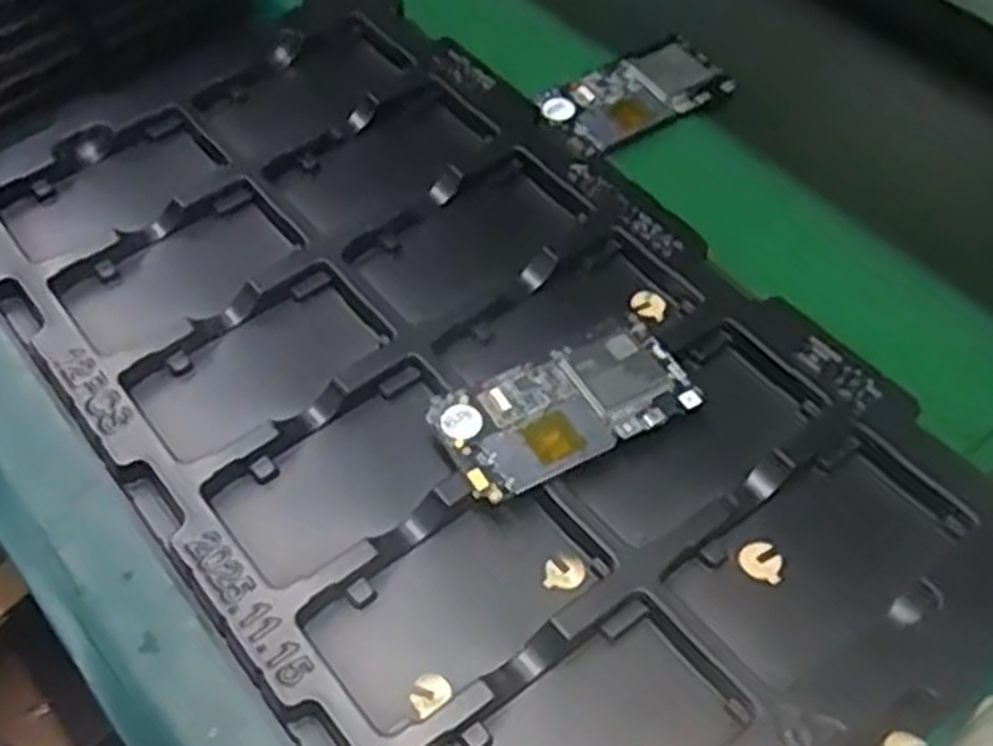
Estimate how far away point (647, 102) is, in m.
0.64
